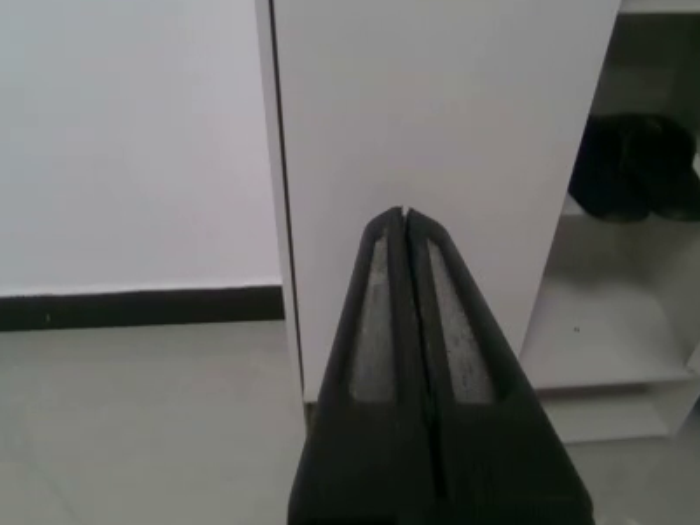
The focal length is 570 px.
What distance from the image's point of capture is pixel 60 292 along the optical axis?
817 mm

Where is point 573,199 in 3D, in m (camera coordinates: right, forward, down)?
(0.219, 0.561, -0.062)

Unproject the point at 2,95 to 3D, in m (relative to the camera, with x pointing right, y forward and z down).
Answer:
(-0.384, 0.635, -0.186)

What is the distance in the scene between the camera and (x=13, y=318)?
0.832 metres

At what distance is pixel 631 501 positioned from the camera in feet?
2.217

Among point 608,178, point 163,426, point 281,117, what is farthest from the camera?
point 163,426

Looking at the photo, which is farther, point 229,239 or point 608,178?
point 229,239

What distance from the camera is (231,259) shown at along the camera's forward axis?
31.59 inches

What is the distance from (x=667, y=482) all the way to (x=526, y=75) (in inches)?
22.17

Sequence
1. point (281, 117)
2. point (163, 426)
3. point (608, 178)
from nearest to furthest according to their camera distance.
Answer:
point (281, 117) → point (608, 178) → point (163, 426)

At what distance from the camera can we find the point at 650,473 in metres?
0.701

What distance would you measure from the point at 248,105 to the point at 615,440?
61.6 cm

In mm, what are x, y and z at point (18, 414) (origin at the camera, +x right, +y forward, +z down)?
(-434, 757, 198)

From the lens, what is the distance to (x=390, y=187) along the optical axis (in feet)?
1.430

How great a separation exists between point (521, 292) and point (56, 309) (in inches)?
25.67

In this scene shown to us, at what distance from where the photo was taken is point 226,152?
2.286 feet

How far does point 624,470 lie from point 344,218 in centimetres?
51.3

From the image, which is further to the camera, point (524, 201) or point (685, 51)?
point (685, 51)

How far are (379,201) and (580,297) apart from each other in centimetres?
40.5

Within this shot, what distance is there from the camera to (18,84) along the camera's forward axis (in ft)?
2.063

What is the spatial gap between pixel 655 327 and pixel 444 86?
477mm

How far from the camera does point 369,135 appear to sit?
0.404 meters
